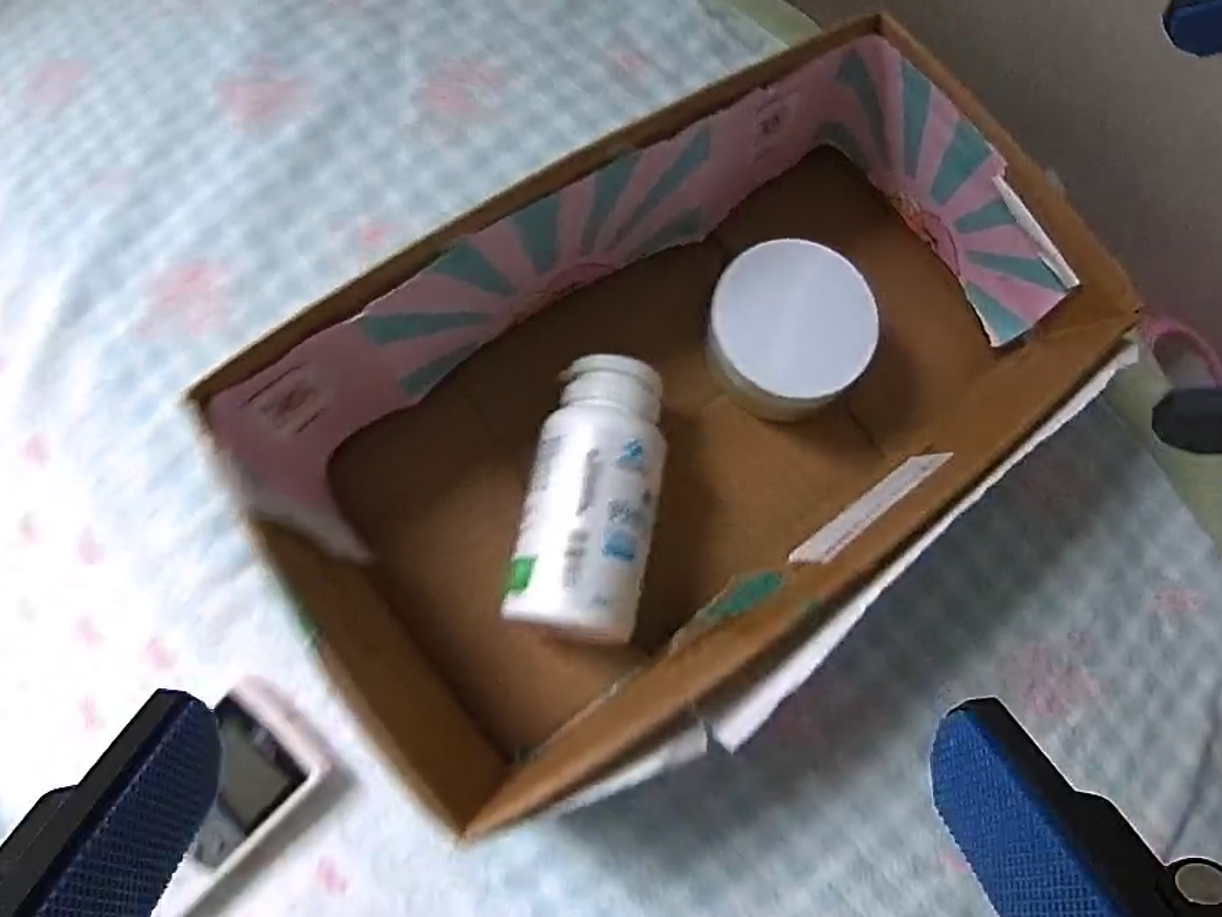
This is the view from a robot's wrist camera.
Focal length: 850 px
Before the grasp: does the white calcium vitamin bottle at (597, 466) fit within a 0.02 meters grip aperture? Answer yes or no.
Answer:
No.
What would the white calcium vitamin bottle at (597, 466) measure tip to tip? [meters]
Answer:
Approx. 0.112 meters.
